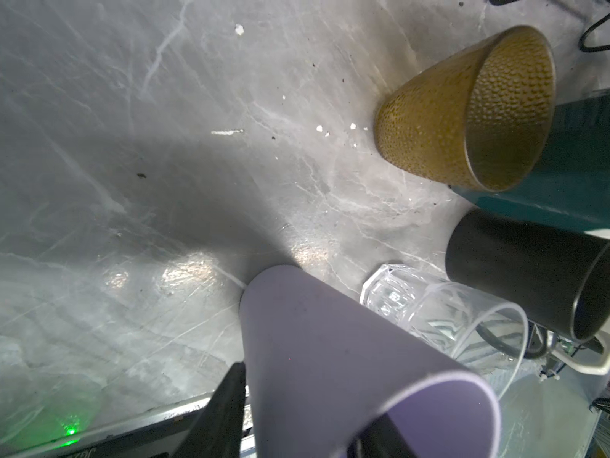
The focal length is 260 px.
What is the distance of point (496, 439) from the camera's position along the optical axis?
3.83 inches

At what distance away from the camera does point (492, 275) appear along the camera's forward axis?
0.227 meters

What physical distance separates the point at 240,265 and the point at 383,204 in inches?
4.89

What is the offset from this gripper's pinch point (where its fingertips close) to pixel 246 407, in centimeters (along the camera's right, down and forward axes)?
(-4.2, 8.0, 10.5)

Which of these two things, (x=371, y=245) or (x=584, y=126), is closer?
(x=584, y=126)

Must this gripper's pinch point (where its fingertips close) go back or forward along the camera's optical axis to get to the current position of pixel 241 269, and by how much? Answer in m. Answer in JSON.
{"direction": "forward", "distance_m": 0.082}

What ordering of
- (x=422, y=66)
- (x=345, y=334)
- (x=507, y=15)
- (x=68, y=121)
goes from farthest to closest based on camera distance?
(x=507, y=15)
(x=422, y=66)
(x=68, y=121)
(x=345, y=334)

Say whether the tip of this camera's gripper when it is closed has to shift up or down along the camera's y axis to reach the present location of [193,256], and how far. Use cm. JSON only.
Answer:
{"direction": "up", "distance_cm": 3.5}

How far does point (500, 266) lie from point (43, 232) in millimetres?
315

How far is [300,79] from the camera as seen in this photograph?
0.164 metres

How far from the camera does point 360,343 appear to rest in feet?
0.303

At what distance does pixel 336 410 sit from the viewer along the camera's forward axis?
73 mm

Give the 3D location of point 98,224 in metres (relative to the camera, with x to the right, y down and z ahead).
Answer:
(-0.113, -0.002, 0.135)

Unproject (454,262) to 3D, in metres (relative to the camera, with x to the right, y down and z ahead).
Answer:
(0.147, 0.031, 0.259)

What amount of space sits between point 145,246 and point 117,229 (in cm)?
1.6

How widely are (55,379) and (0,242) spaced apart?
0.080m

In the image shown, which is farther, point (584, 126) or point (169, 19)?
point (584, 126)

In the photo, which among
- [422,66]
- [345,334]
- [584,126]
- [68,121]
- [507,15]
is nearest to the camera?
[345,334]

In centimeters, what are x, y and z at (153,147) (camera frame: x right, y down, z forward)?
(-8.4, -4.2, 13.8)

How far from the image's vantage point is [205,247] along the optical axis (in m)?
0.162

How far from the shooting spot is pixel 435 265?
0.262 m

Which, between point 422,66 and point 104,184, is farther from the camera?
point 422,66

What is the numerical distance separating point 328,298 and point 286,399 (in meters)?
0.053

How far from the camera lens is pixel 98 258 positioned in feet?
0.455

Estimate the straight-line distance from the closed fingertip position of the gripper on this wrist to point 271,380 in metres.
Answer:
0.009

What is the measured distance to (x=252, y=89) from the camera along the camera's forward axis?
0.153m
